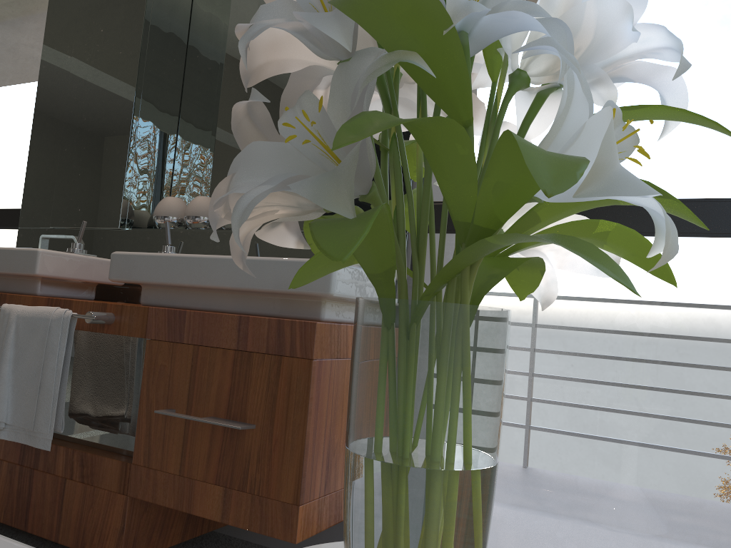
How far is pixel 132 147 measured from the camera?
94.8 inches

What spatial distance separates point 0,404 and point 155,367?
46cm

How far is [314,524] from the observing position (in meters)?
1.43

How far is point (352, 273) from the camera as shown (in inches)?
61.0

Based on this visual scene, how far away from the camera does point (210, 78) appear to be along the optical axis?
256 centimetres

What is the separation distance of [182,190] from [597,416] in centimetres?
271

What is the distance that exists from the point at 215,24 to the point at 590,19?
2307mm

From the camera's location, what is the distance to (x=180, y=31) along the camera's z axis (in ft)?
8.54

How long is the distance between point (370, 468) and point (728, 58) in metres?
4.27

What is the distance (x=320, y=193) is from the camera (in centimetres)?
44

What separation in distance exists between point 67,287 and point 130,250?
28 cm

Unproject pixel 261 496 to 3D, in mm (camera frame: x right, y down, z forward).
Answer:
(-233, 515, 1422)

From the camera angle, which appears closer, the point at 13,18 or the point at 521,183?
the point at 521,183

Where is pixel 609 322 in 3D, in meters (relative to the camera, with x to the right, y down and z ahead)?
(1.48, 0.33, 3.83)

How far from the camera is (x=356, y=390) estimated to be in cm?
54

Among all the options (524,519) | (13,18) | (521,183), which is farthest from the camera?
(13,18)

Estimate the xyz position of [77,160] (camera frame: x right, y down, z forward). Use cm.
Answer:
(-115, -42, 252)

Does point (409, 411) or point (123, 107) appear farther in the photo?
point (123, 107)

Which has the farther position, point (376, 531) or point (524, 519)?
point (524, 519)

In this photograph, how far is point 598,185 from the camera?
39cm

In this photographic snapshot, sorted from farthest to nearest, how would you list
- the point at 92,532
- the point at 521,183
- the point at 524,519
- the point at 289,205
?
the point at 524,519 → the point at 92,532 → the point at 289,205 → the point at 521,183

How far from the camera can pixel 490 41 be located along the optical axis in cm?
51

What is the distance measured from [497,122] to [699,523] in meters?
6.80
